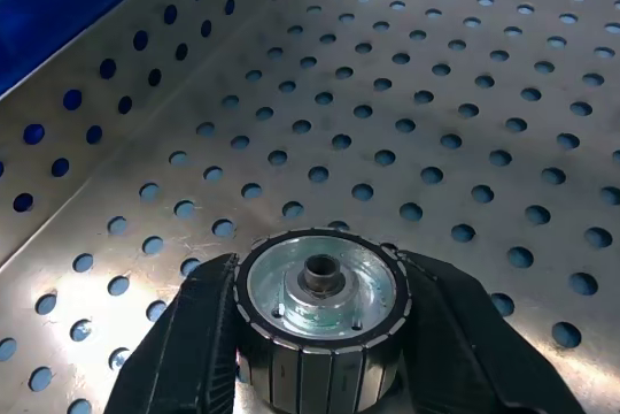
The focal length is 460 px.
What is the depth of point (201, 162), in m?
0.16
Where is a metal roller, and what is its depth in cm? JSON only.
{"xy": [322, 296], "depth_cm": 8.5}
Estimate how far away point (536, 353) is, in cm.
6.3
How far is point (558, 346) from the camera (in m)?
0.12
